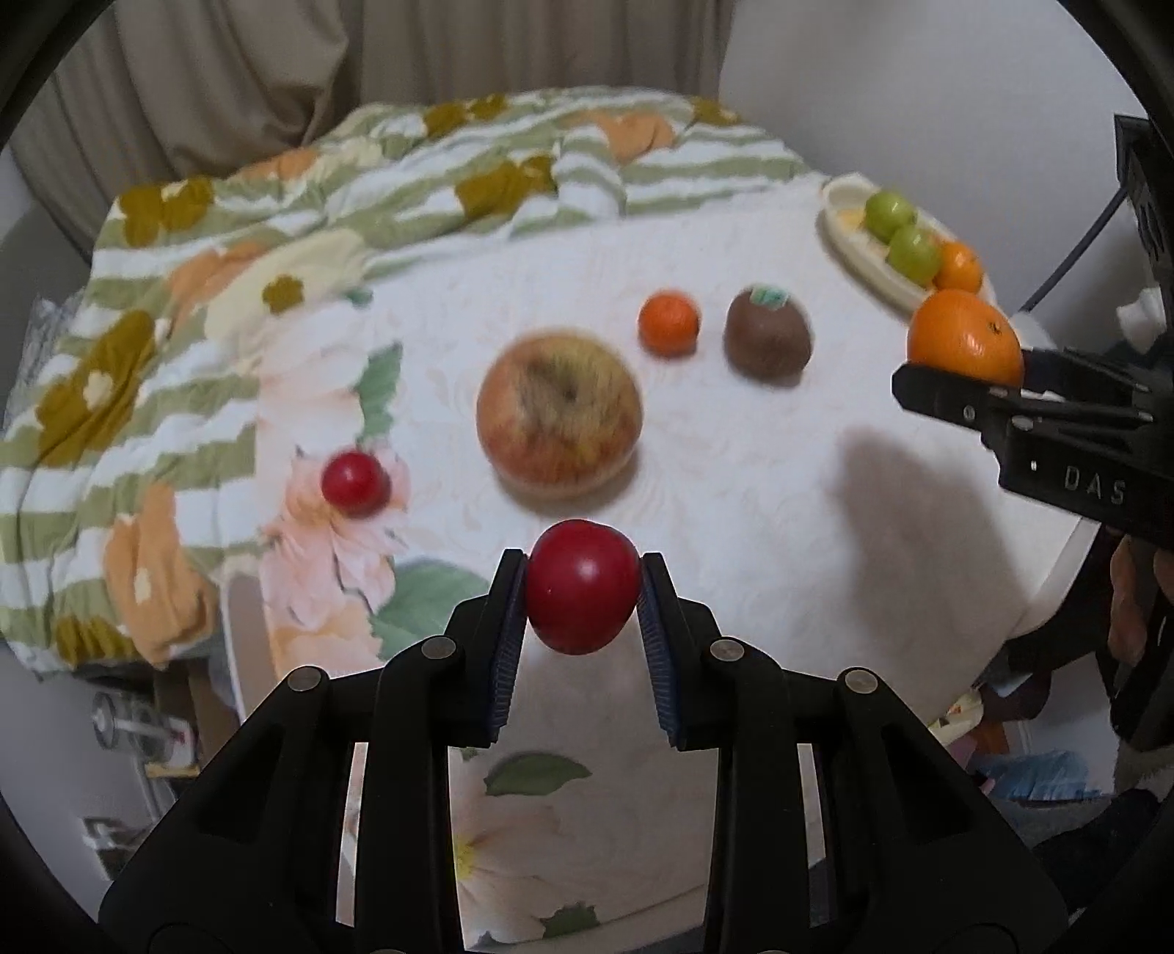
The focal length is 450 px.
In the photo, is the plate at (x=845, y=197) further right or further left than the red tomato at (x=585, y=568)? right
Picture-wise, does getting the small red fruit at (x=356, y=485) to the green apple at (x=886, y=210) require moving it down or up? up
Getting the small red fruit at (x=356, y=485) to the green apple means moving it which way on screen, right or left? right
